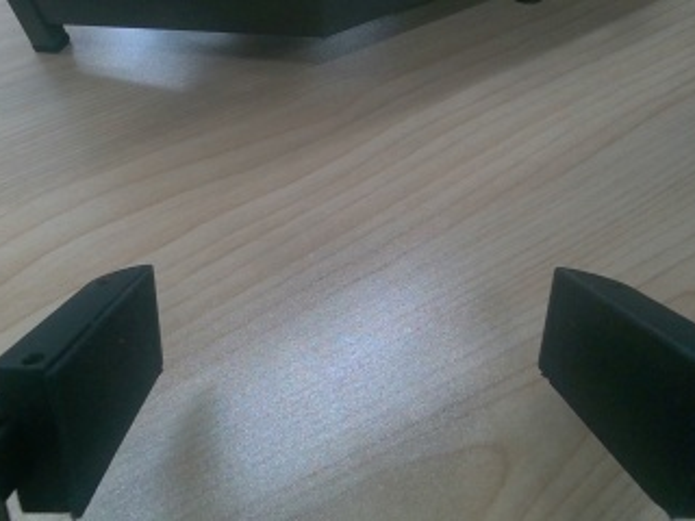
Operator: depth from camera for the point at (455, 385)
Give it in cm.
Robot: 11.3 cm
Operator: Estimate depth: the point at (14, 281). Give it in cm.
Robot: 12.4 cm
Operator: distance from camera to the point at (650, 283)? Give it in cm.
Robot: 13.2 cm
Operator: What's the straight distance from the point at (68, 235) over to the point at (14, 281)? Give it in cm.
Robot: 1.9 cm
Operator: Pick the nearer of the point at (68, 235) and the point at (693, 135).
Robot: the point at (68, 235)
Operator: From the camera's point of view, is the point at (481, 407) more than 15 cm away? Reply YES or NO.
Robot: NO
